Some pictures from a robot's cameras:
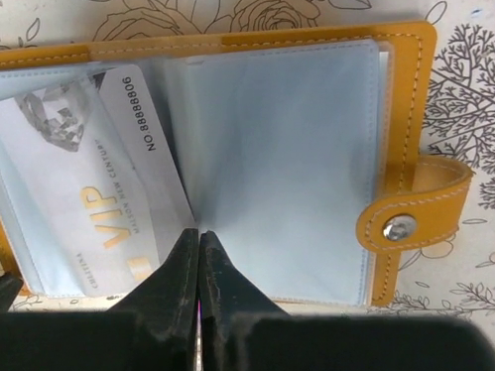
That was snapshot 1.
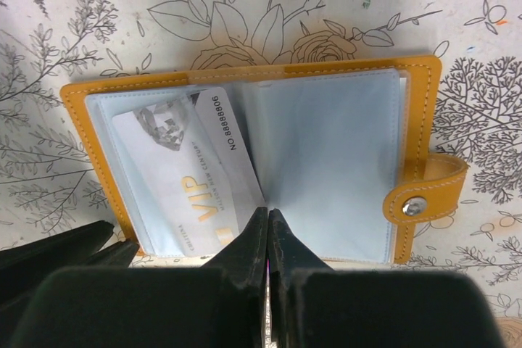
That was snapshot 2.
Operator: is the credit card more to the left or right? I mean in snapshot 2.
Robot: left
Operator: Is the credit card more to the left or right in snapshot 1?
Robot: left
